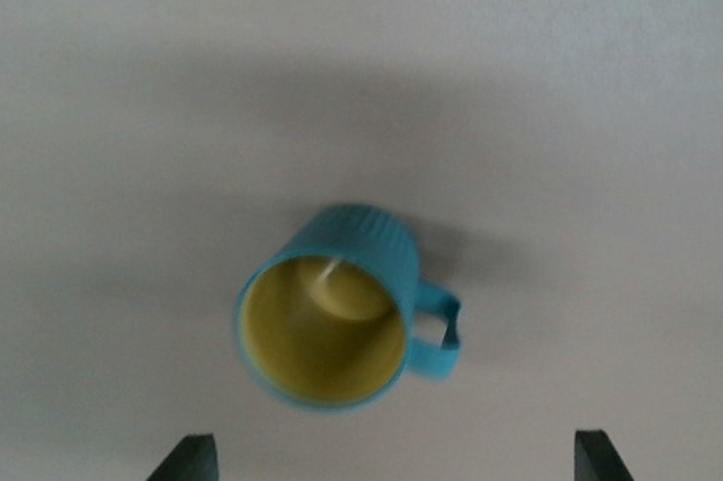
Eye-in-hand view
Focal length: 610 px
**Question:** Looking at the image, is the cup at (326, 312) situated on the gripper's left or right?
**Answer:** left

**Question:** Determine the left-right offset of the small teal handle at (430, 361) from the fingertips.
**Answer:** right: 0.9 centimetres

**Question:** How far forward along the gripper's axis does the small teal handle at (430, 361) sit relative to the gripper's fingertips?
**Answer:** about 13.8 centimetres

